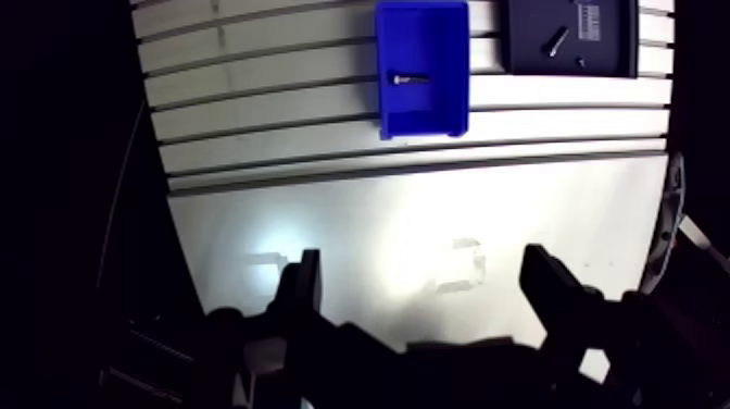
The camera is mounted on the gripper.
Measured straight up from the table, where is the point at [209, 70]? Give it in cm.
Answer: Its height is 0.0 centimetres.
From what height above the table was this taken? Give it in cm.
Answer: It's 53.5 centimetres up.
